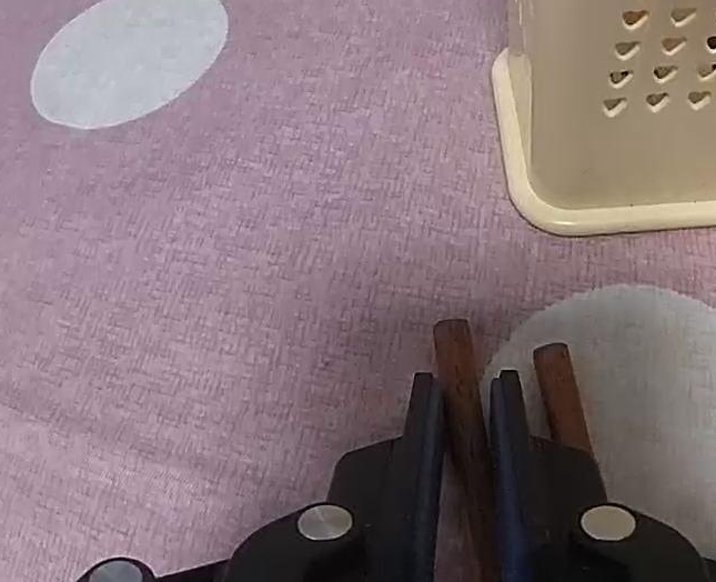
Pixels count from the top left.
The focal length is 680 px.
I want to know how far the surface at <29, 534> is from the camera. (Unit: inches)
5.1
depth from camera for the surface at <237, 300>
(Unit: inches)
6.0
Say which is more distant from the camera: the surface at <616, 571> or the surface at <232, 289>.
surface at <232, 289>
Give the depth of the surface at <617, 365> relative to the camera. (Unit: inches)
5.2
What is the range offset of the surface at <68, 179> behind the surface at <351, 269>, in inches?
1.0
